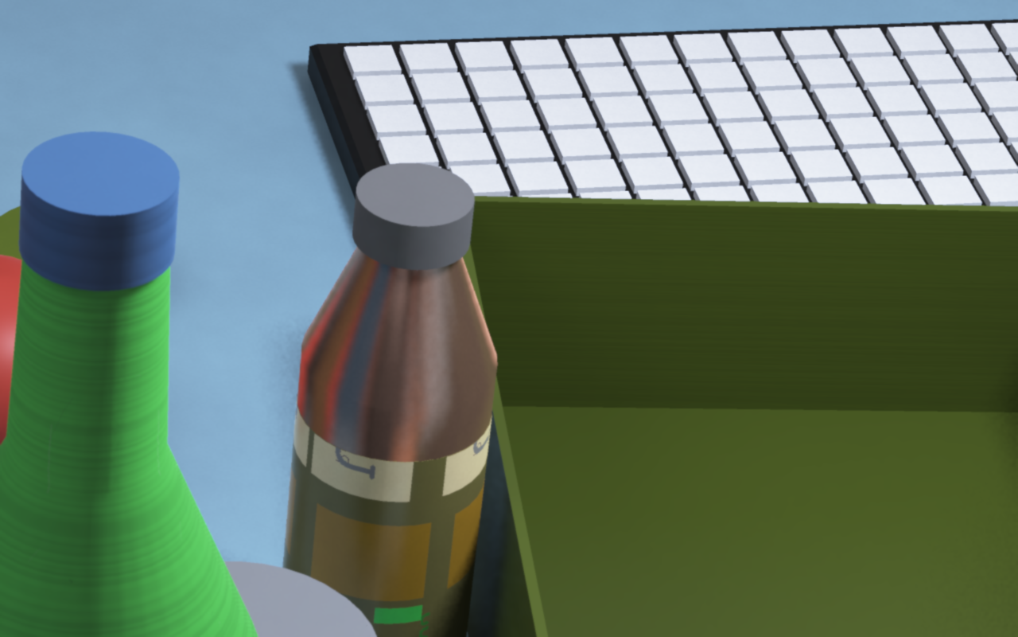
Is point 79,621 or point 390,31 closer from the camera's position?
point 79,621

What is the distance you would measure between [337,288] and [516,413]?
19.6 cm

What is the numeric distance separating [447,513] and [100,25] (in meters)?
0.39

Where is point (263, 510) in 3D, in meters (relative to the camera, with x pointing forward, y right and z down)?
(1.247, -0.071, 0.055)

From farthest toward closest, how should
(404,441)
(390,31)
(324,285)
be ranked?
(390,31) > (324,285) > (404,441)

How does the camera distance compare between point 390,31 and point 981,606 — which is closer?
point 981,606

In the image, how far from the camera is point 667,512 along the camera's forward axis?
4.134 feet

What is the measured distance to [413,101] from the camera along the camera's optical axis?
4.651ft

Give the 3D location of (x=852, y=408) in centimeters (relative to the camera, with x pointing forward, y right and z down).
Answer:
(131.3, 10.4, 2.7)

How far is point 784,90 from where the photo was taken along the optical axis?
1.44 metres

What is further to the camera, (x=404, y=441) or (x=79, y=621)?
(x=404, y=441)

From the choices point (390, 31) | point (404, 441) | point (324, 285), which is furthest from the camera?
point (390, 31)

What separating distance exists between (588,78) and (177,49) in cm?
14.0

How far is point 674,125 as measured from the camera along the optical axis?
55.71 inches

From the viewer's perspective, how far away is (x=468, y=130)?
4.597 feet

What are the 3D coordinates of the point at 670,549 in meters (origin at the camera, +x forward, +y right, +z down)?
(1.245, 0.046, 0.066)

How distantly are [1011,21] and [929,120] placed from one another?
0.09 metres

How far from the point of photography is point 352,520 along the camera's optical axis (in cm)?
112.1

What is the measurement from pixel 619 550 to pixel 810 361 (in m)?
0.10

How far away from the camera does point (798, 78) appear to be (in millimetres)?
1448

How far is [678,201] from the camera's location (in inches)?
49.82

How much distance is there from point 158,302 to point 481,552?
36.2 cm

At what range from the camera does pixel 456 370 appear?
110.3cm
